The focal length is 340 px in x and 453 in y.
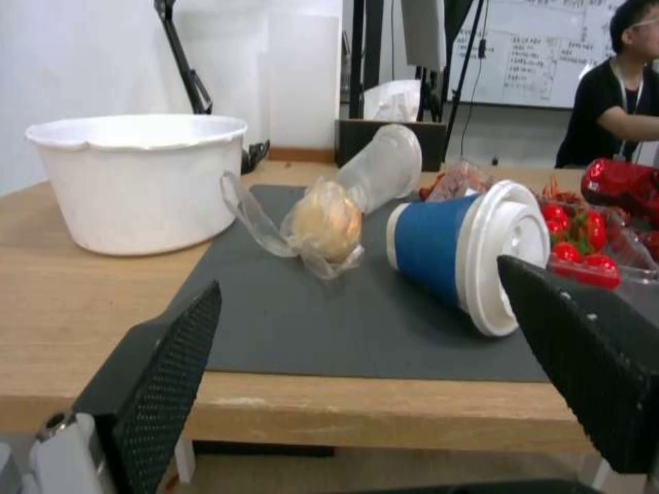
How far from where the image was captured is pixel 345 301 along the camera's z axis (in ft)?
0.96

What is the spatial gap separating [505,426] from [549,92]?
9.440 feet

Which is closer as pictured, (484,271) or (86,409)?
(86,409)

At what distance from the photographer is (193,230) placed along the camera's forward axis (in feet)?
1.20

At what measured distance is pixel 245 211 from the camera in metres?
0.33

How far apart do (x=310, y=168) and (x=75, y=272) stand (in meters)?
0.47

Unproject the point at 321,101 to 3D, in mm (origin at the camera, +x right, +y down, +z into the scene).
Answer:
(-14, -247, 734)

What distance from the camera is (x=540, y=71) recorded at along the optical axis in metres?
2.39

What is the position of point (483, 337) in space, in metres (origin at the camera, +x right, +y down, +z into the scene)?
(0.120, 0.049, 0.257)

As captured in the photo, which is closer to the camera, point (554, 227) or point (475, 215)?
point (475, 215)

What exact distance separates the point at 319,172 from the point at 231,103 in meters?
0.27

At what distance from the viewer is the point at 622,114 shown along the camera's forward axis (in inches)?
62.23

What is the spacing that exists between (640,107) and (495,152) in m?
1.10

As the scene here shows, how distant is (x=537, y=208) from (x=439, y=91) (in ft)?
6.39

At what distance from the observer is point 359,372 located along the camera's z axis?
0.22 metres

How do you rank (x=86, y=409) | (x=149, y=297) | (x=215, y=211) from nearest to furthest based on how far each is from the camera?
1. (x=86, y=409)
2. (x=149, y=297)
3. (x=215, y=211)

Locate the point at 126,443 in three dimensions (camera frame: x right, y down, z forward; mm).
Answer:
(-40, 29, 66)

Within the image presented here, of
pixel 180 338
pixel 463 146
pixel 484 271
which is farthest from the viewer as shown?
pixel 463 146

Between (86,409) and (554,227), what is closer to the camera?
(86,409)

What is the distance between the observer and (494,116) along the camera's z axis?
266.2cm

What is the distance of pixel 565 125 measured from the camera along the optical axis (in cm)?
268.3

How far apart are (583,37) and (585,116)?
1.01 m

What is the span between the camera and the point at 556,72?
2400 millimetres
